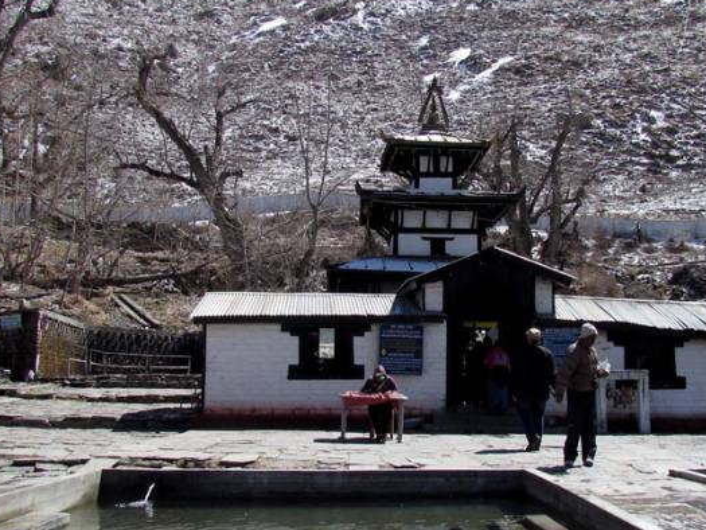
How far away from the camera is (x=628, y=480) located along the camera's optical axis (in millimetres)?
9260

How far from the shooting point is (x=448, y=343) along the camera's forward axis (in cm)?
1841

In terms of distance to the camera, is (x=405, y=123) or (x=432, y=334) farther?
(x=405, y=123)

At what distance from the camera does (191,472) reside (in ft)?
31.5

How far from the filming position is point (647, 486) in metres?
8.91

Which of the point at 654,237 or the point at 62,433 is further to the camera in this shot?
the point at 654,237

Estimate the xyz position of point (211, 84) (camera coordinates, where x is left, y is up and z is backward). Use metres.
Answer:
(9.56, 12.28, -62.95)

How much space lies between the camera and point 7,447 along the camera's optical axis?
40.9 feet

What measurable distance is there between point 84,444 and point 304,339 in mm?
5567

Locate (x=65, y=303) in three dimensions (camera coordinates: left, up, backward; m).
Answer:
(11.14, -1.49, -36.14)

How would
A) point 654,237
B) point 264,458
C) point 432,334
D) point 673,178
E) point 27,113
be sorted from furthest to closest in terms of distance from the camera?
point 673,178
point 654,237
point 27,113
point 432,334
point 264,458

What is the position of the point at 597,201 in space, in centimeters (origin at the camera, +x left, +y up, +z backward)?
(-1950, 510, -7221)

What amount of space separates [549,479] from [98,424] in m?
9.99

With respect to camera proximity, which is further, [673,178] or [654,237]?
[673,178]

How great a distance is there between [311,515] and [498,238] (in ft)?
153

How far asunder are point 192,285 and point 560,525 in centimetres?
4000

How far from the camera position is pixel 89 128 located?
42.2 metres

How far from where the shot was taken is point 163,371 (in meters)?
31.6

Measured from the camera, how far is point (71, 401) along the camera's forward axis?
823 inches

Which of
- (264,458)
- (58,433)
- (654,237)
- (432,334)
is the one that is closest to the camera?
(264,458)

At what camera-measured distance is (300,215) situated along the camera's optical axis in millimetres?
49958

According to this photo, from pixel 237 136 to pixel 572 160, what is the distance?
28.9 meters

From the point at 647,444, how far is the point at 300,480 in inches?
279
